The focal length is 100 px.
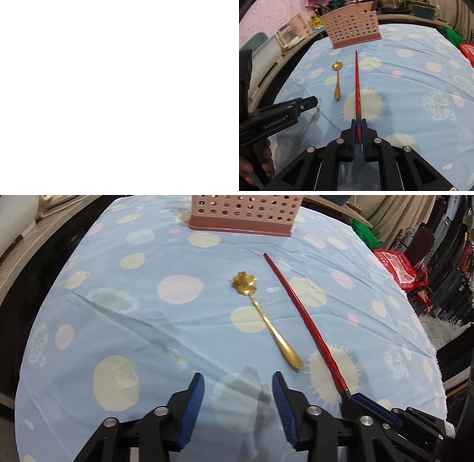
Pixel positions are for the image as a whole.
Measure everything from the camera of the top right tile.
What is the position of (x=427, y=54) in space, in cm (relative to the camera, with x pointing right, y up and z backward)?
(17.6, 10.6, -17.4)

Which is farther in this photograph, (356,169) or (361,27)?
(361,27)

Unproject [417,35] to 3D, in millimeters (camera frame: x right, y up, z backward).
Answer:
(220, 221, -245)

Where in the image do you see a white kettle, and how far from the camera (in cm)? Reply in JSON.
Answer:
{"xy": [295, 32], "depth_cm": 50.7}

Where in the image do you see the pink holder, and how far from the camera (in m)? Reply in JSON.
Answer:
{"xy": [351, 27], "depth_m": 0.258}

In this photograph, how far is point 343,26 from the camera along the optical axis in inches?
10.08

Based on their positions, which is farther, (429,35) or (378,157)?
(429,35)

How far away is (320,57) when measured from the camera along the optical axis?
1.030 ft

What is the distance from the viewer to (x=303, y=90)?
0.22 metres

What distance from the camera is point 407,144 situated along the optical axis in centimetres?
9.2

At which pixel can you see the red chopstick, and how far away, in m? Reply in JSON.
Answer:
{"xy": [357, 81], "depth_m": 0.173}

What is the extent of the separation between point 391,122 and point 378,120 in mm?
18

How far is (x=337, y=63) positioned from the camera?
0.781 ft

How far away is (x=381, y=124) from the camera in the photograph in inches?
4.65

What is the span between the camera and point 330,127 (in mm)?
138

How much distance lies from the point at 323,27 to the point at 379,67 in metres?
0.78

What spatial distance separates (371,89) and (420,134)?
103 mm

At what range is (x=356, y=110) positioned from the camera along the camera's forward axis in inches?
5.42

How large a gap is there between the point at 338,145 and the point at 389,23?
2.675ft

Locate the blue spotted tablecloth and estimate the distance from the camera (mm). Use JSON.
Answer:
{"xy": [412, 91], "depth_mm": 132}

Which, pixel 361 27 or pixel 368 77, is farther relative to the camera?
pixel 361 27
